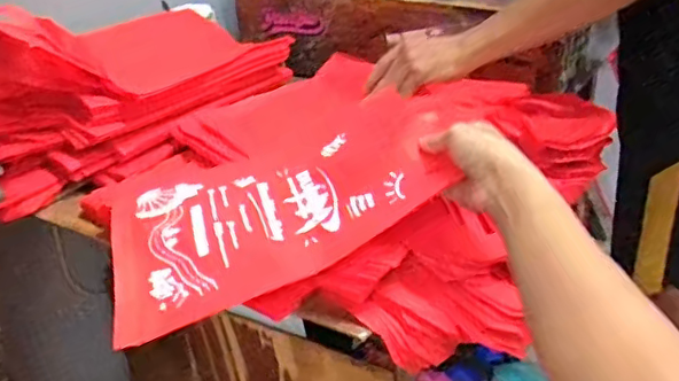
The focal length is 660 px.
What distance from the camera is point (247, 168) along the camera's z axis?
808 mm

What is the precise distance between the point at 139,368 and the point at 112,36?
666 mm

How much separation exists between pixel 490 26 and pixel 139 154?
51.9 cm

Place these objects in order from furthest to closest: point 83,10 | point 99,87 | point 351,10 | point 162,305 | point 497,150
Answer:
point 83,10, point 351,10, point 99,87, point 162,305, point 497,150

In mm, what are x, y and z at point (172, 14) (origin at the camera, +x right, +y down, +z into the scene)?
(-337, -355, 1331)

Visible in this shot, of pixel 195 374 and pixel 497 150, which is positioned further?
pixel 195 374

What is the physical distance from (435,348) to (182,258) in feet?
0.85

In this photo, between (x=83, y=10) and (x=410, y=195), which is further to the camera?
(x=83, y=10)

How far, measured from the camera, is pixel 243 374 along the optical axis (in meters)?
1.15

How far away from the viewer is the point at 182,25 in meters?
1.31

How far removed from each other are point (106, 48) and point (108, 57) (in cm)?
2.1

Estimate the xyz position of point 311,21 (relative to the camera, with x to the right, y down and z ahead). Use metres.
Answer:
(-0.052, -0.310, 1.210)

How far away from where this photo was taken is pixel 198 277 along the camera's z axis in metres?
0.63

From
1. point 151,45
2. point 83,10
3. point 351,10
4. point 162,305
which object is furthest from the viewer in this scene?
point 83,10

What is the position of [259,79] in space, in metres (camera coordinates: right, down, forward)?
(-0.139, -0.192, 1.147)

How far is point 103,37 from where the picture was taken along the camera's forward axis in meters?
1.31

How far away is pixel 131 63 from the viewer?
1.28 meters

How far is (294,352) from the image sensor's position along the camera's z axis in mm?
1041

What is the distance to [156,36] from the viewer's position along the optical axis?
1303 mm

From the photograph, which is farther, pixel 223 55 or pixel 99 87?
pixel 223 55

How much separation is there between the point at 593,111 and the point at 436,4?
35.4cm

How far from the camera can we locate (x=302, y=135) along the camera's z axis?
82.9 cm

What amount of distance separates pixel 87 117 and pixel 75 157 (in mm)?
56
